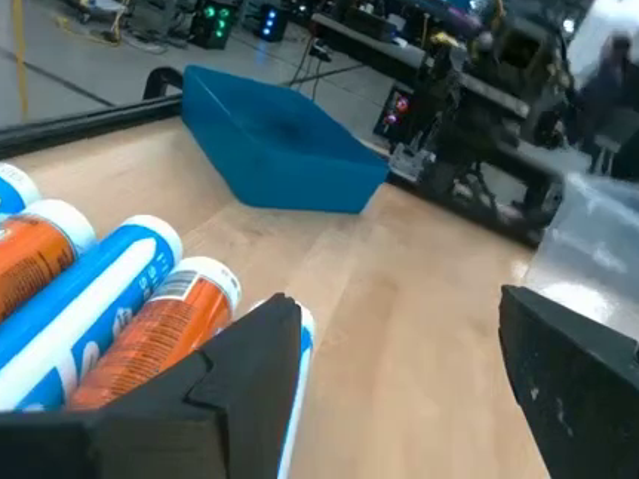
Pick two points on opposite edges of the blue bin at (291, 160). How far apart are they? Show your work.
Real size ≈ 25.0 cm
Edges: (189, 127), (386, 175)
Apparent size = sqrt((386 - 189)^2 + (175 - 127)^2) = 203 px
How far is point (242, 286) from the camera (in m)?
0.37
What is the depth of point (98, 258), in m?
0.27
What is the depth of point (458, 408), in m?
0.35
